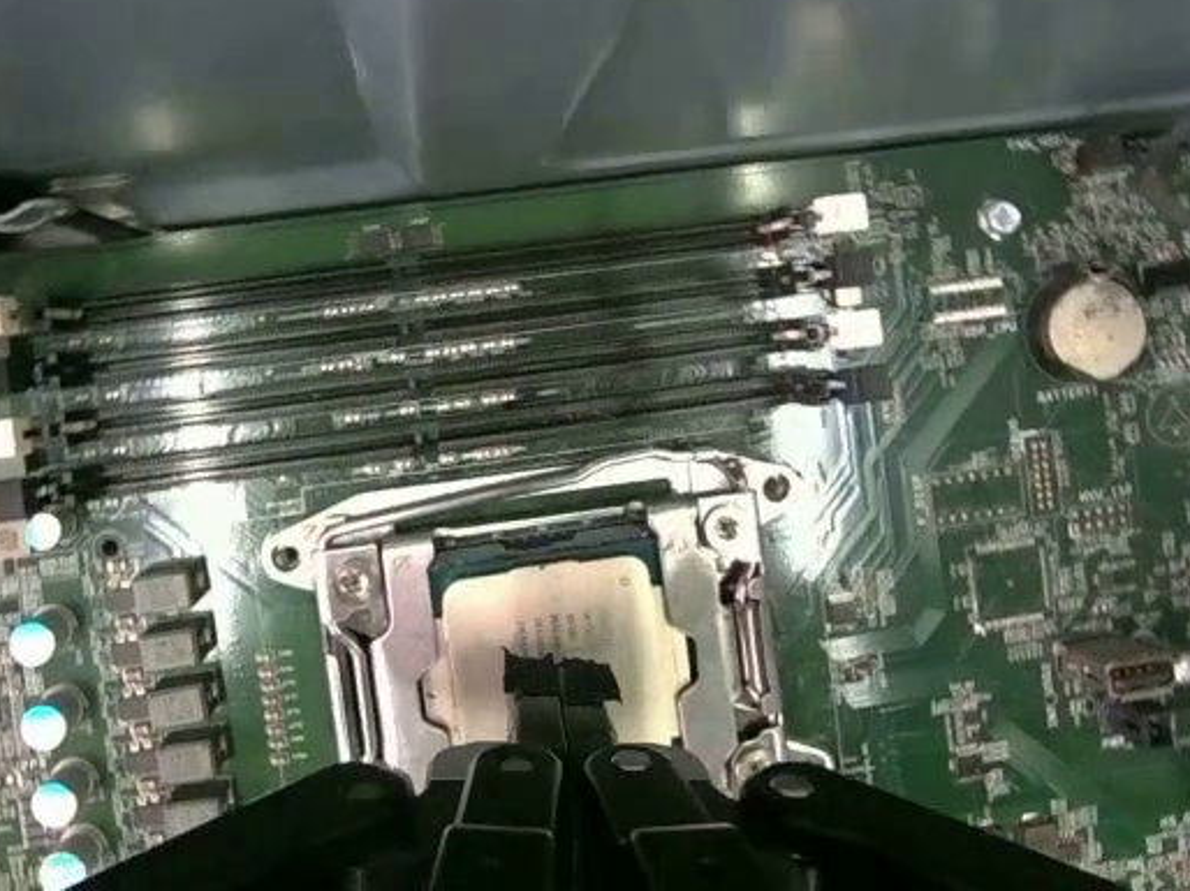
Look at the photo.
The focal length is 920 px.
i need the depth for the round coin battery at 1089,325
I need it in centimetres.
17.8 cm.
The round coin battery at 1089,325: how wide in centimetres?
2.3 cm.
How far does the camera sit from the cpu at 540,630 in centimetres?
16.8 cm.
